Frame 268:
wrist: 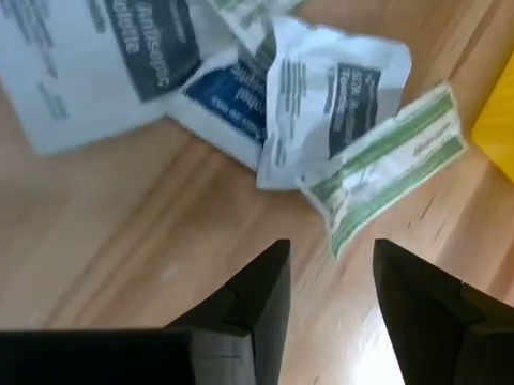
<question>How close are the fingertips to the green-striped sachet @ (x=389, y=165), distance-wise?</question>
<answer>3.9 centimetres</answer>
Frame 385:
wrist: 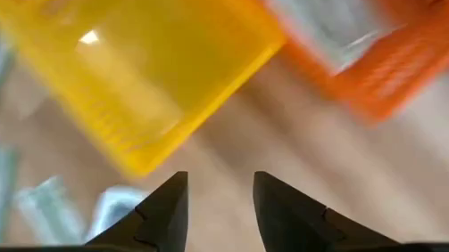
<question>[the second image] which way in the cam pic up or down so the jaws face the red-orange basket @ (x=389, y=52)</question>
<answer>up</answer>
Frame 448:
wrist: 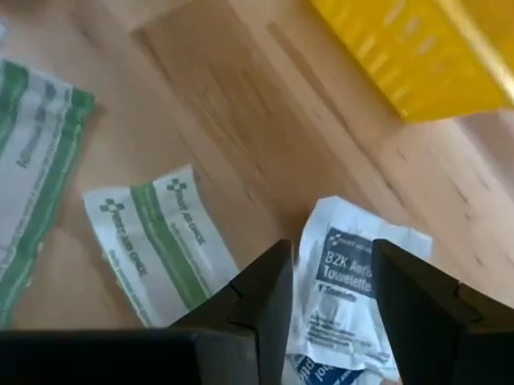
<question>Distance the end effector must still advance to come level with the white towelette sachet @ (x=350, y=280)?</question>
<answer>0.8 centimetres</answer>
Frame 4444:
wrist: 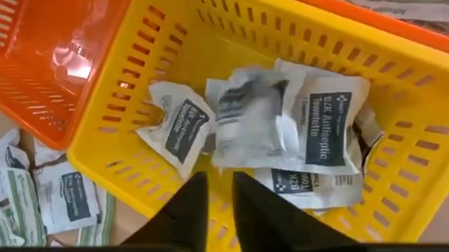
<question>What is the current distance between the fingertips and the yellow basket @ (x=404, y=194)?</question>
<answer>7.2 centimetres</answer>
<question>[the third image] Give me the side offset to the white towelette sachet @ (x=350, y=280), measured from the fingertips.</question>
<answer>right 0.6 centimetres</answer>
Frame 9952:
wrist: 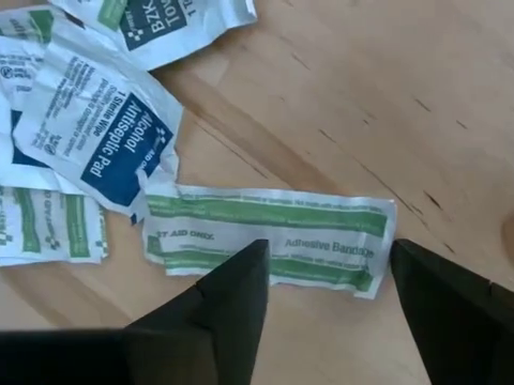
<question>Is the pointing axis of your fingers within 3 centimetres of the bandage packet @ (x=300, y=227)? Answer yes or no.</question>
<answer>yes</answer>
